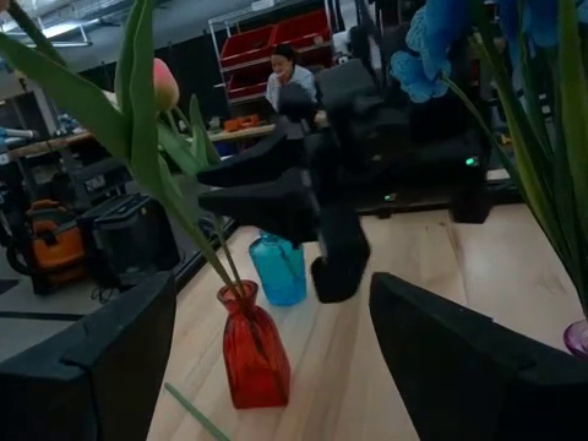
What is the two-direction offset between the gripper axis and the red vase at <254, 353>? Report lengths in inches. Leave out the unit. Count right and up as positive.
[-0.1, -6.2]
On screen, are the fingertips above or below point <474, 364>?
above
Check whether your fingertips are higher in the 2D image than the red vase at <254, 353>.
yes
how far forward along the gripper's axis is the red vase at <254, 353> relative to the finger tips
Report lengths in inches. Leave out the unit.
7.0
